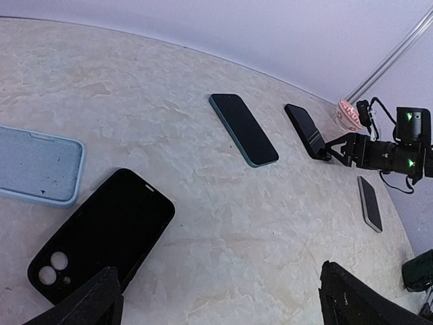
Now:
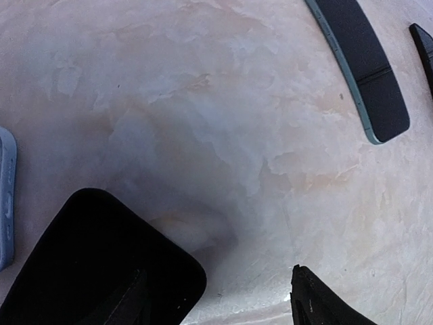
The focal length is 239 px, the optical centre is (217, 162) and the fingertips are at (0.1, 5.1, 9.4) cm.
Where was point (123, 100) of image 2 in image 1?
[133, 143]
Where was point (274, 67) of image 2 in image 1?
[195, 134]
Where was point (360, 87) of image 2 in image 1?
[241, 142]
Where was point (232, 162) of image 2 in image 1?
[180, 169]
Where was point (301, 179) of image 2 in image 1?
[212, 179]
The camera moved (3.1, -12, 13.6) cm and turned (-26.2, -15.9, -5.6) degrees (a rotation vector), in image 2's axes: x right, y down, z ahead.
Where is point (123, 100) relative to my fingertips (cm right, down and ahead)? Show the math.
In image 1: (133, 143)
Lens distortion: noticeable, but triangulation still works here
With the camera's turn undone = (133, 143) rotated by (26.2, 15.9, 5.6) degrees = (204, 18)
Disparity in y = 18 - 100 = -82 px
Pixels from centre = 18 - 162 = -144 px
Depth = (focal length × move down - pixels from centre × move ahead) / disparity = (239 × (-12) - (-144) × 13.6) / (-82) = (-2868 - (-1958.4)) / (-82) = -909.6 / (-82) = 11.1 cm
Right of the camera ≈ -4.7 cm
Down from the camera ≈ -3.1 cm
Offset = (right, down, depth) - fingertips = (-4.7, -3.1, 11.1) - (0.1, 5.1, 9.4) = (-4.8, -8.2, 1.7) cm
Between the fingers? no
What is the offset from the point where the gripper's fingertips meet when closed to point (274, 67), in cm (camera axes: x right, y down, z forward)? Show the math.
In image 1: (195, 134)
Lens distortion: too large to triangulate
Estimated depth ≈ 14.0 cm
Right of the camera ≈ 3.6 cm
Down from the camera ≈ -6.0 cm
Offset = (right, down, depth) - fingertips = (3.6, -6.0, 14.0) - (0.1, 5.1, 9.4) = (3.5, -11.1, 4.6) cm
Between the fingers? no
